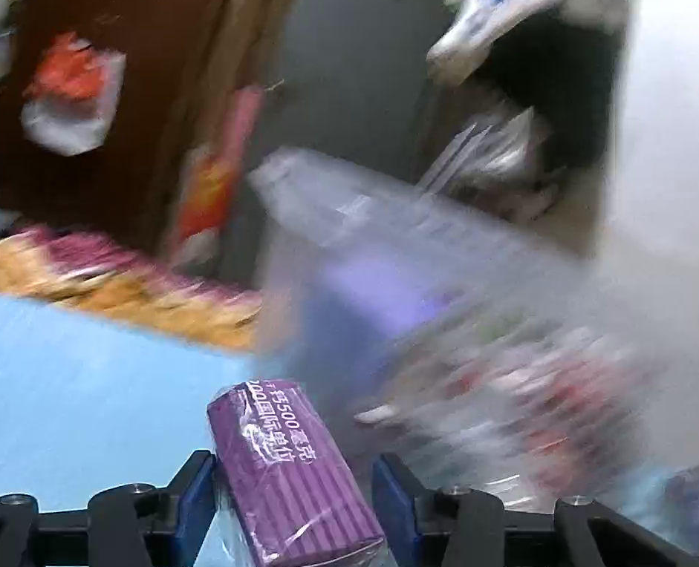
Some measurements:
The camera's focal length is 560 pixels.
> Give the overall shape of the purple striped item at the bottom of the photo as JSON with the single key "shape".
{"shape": "rectangular box"}
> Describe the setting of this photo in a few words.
A cluttered indoor room
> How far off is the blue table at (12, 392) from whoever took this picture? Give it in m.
0.22 m
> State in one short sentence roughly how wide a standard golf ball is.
A standard golf ball is about 43 millimetres in diameter.
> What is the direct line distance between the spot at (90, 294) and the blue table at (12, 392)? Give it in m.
0.79 m
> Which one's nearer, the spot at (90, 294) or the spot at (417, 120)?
The spot at (90, 294)
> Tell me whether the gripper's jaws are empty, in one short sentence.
No, there is a box between the gripper's jaws.
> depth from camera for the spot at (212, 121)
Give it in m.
2.41 m
